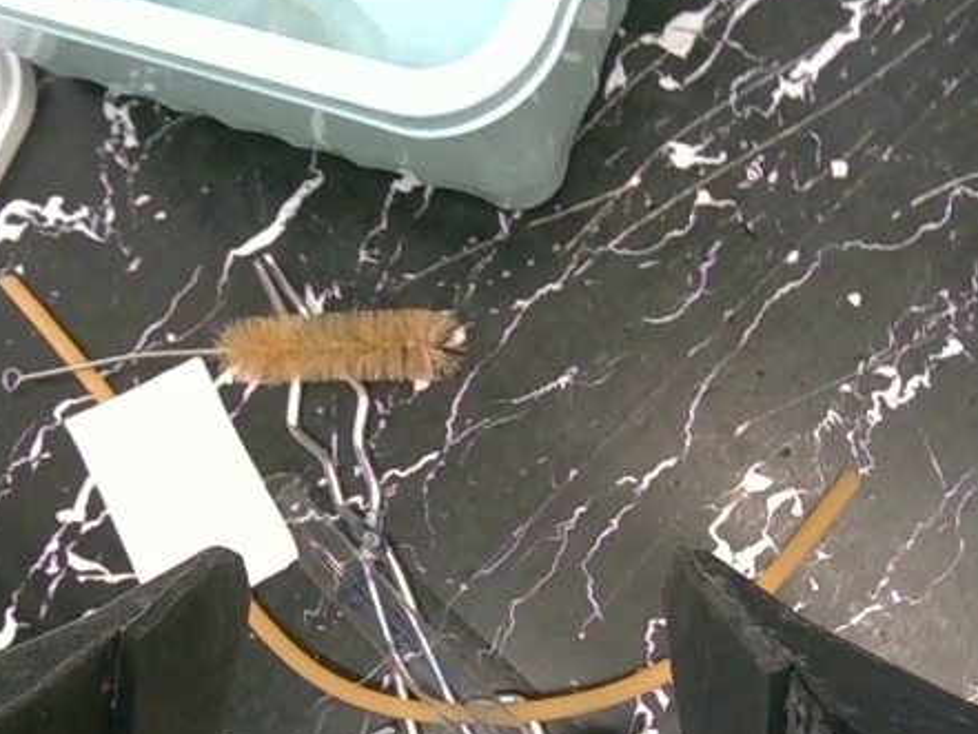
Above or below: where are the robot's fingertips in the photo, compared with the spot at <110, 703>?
above
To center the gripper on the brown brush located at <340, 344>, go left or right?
left
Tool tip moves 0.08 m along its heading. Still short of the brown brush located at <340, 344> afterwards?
yes
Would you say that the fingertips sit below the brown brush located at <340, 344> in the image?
yes
